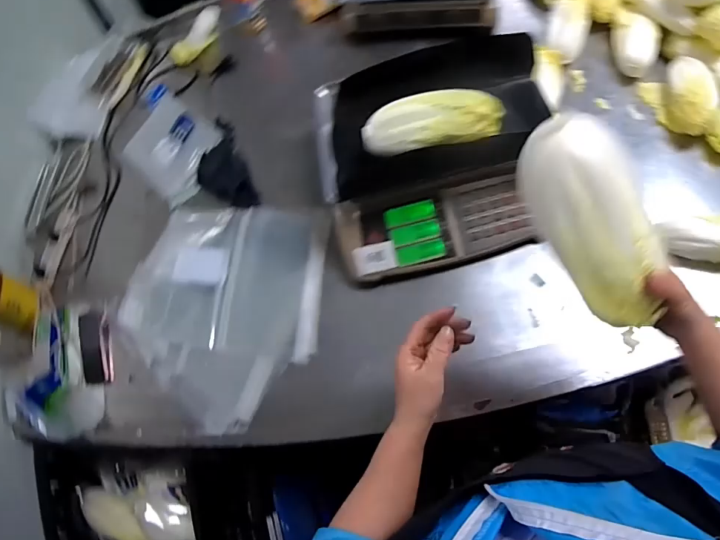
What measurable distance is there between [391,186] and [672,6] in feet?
2.36

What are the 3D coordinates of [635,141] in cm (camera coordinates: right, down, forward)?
(48.7, -22.5, 68.3)

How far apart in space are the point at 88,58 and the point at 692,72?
5.303 feet

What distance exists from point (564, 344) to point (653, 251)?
328 millimetres

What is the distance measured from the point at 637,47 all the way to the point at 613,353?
614mm

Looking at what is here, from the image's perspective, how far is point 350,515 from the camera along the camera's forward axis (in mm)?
421

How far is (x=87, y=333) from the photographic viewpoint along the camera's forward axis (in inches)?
32.71

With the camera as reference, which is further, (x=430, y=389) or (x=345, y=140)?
(x=345, y=140)

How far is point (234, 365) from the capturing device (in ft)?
2.38

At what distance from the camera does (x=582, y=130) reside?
30.6 cm

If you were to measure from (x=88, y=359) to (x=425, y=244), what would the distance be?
2.396ft

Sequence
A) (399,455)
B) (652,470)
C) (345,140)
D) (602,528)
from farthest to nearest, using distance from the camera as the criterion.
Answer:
(345,140) → (399,455) → (652,470) → (602,528)

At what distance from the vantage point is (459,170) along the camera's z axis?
683 millimetres

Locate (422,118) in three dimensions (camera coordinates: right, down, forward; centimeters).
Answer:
(8.3, -20.9, 60.4)

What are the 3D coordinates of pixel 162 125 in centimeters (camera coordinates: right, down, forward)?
(-50.1, -32.2, 100.3)

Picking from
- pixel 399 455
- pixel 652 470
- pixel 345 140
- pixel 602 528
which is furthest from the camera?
pixel 345 140

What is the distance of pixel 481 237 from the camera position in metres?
0.68

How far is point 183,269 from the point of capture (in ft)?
2.66

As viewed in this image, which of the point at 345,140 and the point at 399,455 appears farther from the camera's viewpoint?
the point at 345,140

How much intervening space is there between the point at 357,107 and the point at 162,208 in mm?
470

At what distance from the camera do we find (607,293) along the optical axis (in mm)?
327

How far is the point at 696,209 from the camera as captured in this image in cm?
61.2
